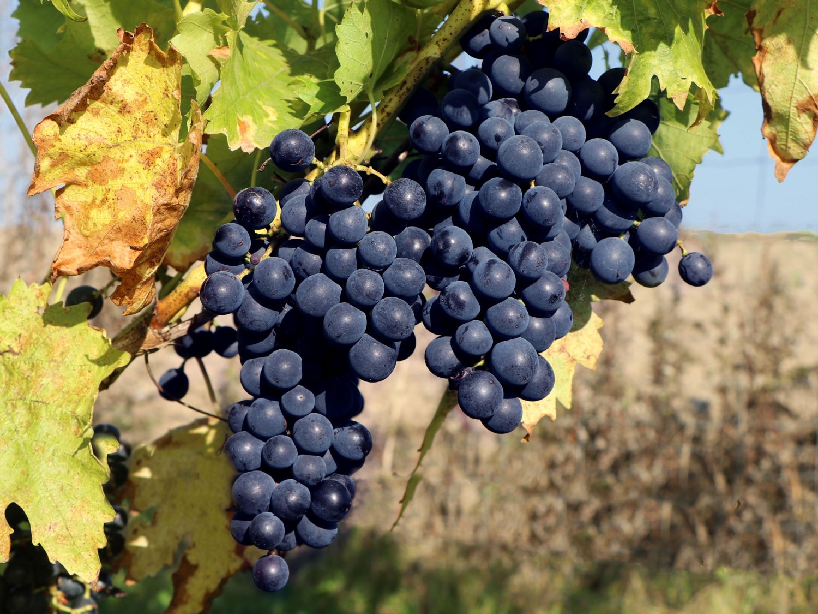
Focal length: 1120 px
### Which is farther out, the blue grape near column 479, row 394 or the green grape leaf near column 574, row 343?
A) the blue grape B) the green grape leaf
B

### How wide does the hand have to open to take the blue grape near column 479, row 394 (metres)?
0.015m

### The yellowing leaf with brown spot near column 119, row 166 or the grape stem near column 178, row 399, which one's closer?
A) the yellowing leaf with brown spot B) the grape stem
A

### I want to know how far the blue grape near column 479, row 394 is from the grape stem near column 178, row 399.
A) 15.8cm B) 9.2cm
A

